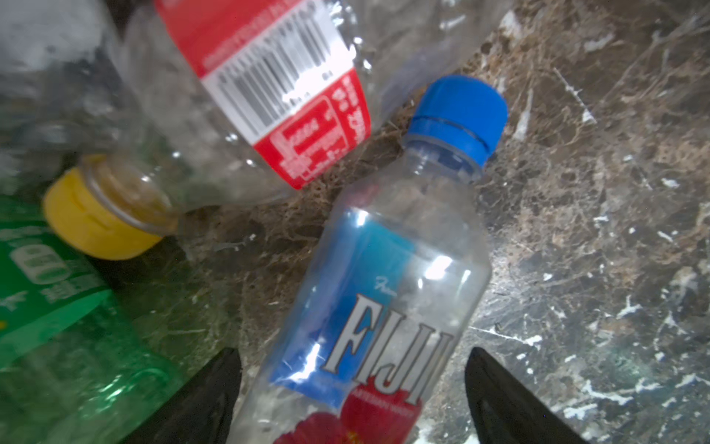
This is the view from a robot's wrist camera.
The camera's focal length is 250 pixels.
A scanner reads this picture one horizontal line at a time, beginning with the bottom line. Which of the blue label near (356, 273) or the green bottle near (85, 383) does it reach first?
the green bottle

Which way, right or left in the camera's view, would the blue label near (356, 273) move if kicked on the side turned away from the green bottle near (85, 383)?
left

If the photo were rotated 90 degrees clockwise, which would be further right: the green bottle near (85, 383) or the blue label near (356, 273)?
the blue label

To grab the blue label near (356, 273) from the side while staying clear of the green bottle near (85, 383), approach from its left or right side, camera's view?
right

